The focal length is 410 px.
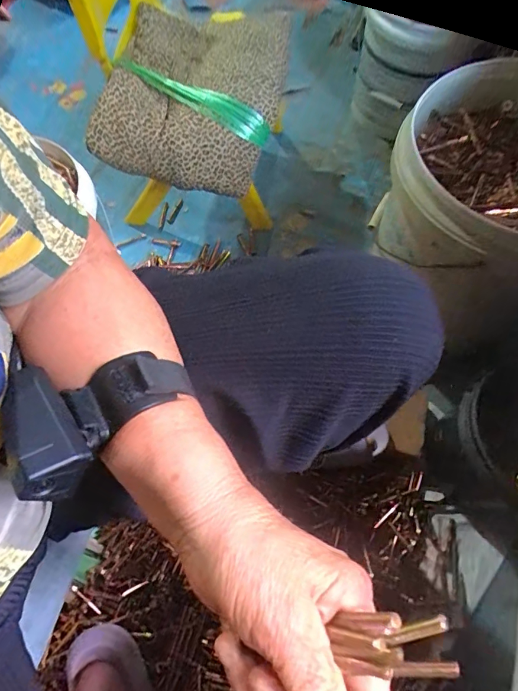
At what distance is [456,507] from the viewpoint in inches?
25.53

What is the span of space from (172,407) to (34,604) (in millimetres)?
273

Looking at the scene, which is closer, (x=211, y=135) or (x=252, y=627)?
(x=252, y=627)

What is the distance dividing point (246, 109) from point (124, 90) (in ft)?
0.628

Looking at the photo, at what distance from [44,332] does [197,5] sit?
1.325m

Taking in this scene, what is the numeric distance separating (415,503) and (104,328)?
0.586m

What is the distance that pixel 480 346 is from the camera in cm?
56.7

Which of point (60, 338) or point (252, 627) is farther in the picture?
point (60, 338)

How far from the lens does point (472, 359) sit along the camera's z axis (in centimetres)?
57.9

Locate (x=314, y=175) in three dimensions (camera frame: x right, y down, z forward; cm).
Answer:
(11.8, -36.2, 87.4)

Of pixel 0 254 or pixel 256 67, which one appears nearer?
pixel 0 254

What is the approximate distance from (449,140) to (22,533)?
2.094ft

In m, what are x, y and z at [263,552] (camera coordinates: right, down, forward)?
(0.002, 0.087, 0.172)

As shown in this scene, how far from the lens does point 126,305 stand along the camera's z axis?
25.2cm

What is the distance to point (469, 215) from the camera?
0.446m

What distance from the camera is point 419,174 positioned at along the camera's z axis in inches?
18.24

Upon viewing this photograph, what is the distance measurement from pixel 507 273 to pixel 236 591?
1.582 feet

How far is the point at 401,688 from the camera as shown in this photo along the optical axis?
1.799ft

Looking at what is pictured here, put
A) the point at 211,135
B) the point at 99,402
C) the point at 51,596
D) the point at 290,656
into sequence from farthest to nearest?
the point at 211,135
the point at 51,596
the point at 99,402
the point at 290,656

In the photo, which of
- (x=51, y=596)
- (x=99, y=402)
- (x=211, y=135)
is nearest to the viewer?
(x=99, y=402)

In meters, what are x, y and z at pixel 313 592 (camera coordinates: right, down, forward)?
(0.022, 0.101, 0.168)

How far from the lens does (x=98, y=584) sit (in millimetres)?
569

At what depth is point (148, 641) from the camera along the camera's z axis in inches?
21.44
